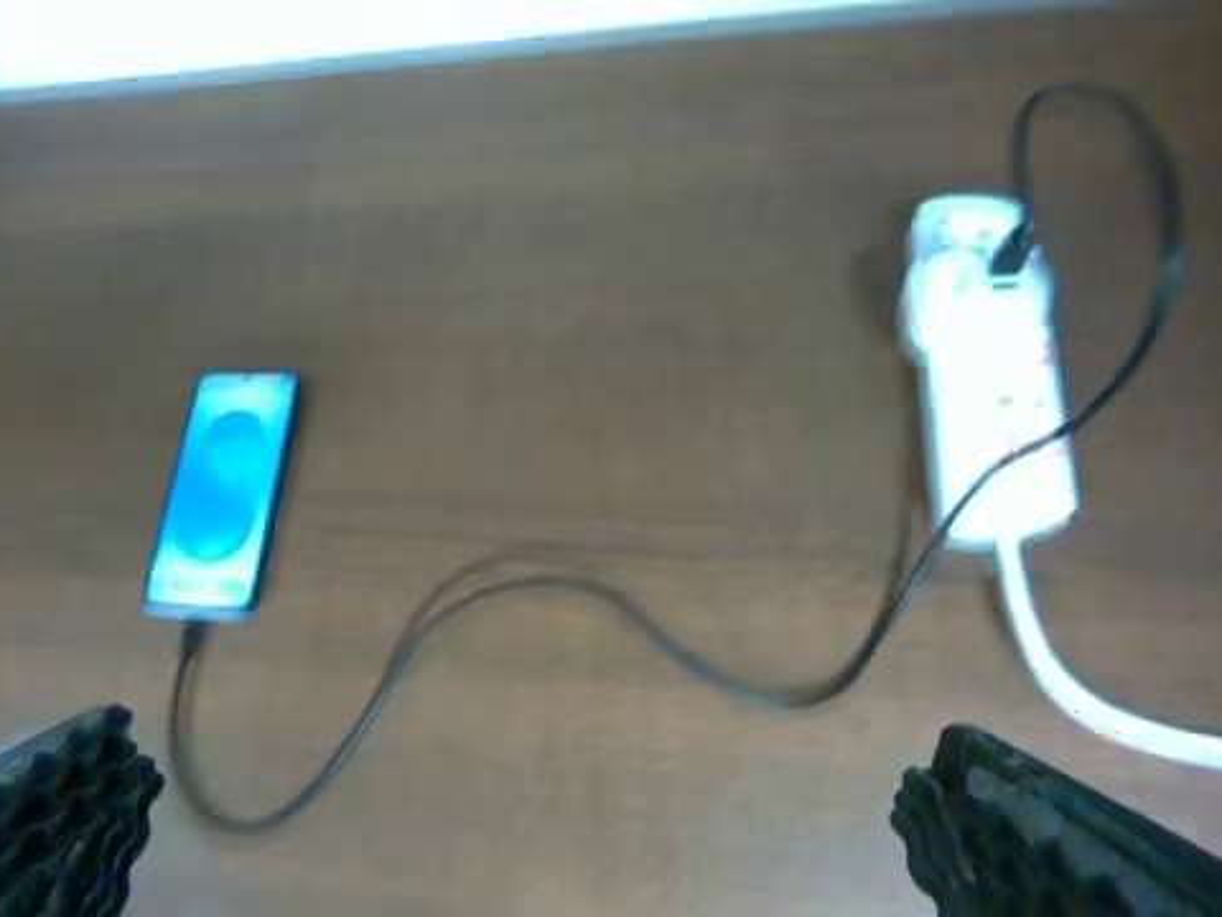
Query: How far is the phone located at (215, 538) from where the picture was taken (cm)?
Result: 51.6
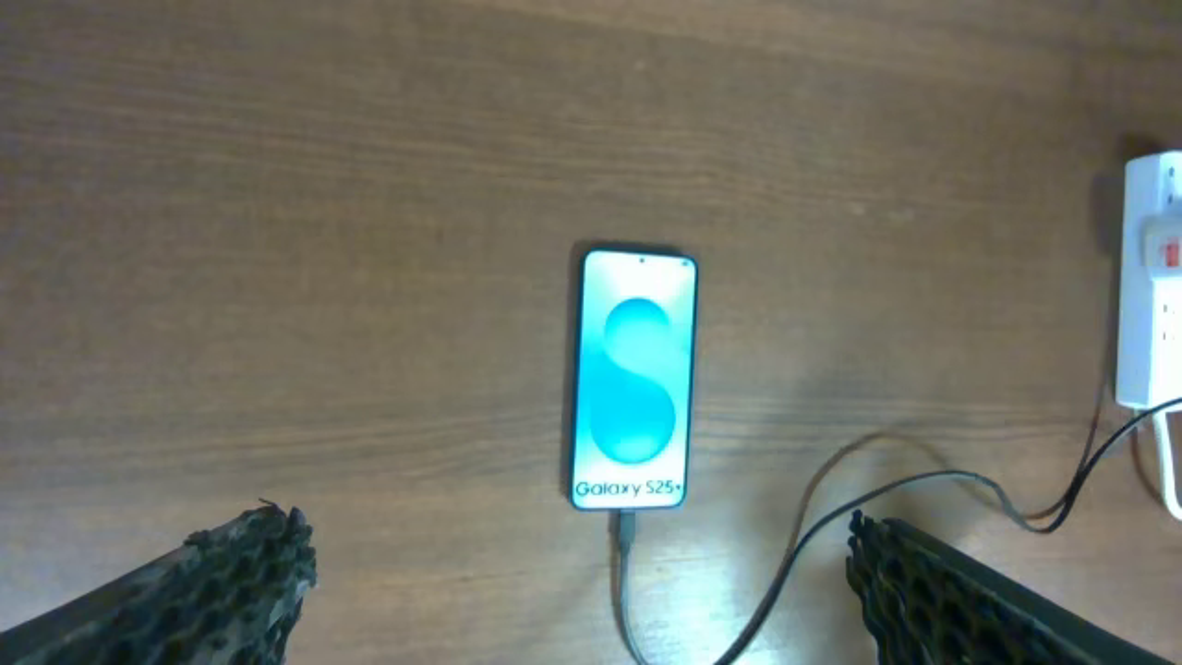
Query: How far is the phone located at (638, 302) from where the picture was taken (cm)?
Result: 36.9
